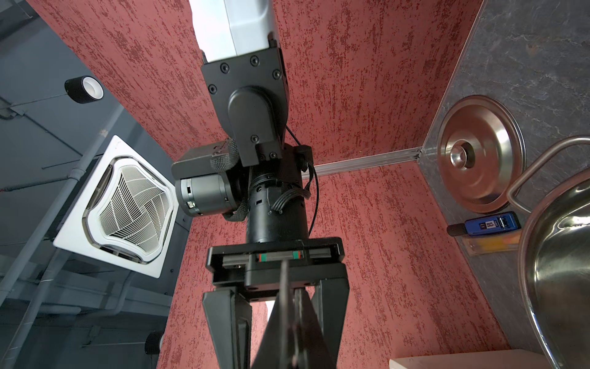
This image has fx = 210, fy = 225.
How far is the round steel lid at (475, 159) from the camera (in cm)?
49.7
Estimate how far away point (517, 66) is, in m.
0.37
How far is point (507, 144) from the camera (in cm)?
40.5
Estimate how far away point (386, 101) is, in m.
0.66
